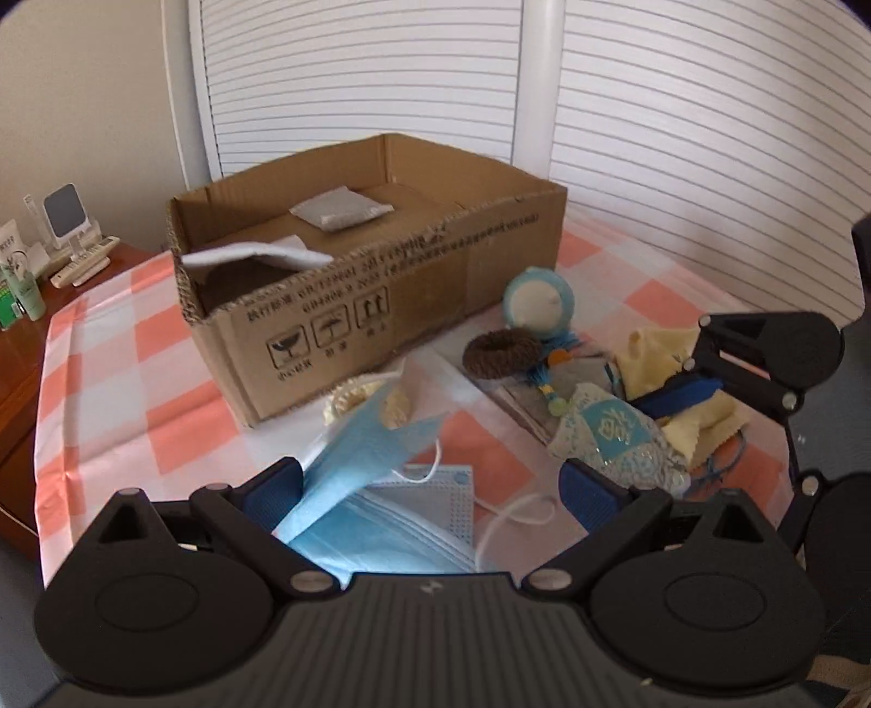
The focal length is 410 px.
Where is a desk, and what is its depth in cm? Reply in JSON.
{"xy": [179, 404], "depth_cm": 21.3}
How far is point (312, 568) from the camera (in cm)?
6.0
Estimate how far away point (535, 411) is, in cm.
19.8
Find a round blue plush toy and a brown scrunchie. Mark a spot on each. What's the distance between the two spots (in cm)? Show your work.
Round blue plush toy: at (538, 298), depth ≈ 22.7 cm
Brown scrunchie: at (502, 355), depth ≈ 21.8 cm
Difference in the image plane ≈ 4.0 cm
Depth difference = 22.7 - 21.8 = 0.9 cm
Distance = √(difference in the image plane² + depth difference²) = √(4.0² + 0.9²) = 4.1 cm
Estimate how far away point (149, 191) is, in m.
0.697
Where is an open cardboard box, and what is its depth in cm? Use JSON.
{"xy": [413, 282], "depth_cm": 21.3}
